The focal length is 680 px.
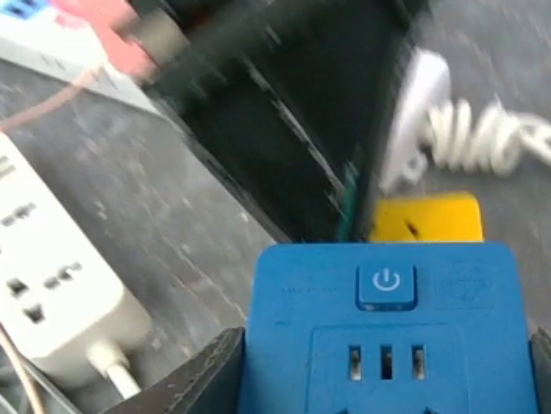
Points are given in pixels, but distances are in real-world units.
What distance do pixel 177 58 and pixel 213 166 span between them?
27mm

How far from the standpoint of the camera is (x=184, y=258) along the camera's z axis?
0.34 m

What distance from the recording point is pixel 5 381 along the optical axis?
0.32m

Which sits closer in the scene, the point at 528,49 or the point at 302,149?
the point at 302,149

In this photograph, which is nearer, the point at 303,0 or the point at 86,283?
the point at 303,0

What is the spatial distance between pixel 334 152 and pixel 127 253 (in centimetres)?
20.0

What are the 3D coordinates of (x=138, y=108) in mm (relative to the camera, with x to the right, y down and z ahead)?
(-78, -57, 427)

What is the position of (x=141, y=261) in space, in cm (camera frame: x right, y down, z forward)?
(-6.5, 2.8, 35.0)

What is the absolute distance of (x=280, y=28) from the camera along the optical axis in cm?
15.9

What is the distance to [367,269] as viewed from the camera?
13.4cm

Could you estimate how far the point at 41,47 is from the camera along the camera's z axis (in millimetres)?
437

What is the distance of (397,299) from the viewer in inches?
5.07

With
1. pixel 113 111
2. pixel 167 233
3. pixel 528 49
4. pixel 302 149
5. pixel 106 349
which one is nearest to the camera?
pixel 302 149

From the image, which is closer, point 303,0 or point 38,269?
point 303,0

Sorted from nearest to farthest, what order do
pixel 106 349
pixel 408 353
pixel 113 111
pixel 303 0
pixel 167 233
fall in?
1. pixel 408 353
2. pixel 303 0
3. pixel 106 349
4. pixel 167 233
5. pixel 113 111

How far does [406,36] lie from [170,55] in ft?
0.19

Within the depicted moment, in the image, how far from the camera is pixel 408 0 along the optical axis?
16.5 centimetres

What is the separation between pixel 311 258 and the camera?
0.453ft

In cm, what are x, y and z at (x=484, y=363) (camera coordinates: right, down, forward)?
(4.0, 3.0, 12.3)

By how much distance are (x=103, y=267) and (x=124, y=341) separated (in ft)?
0.11

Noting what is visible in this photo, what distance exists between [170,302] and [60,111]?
0.17 m

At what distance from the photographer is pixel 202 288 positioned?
331mm

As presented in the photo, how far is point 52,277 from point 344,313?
21.5cm
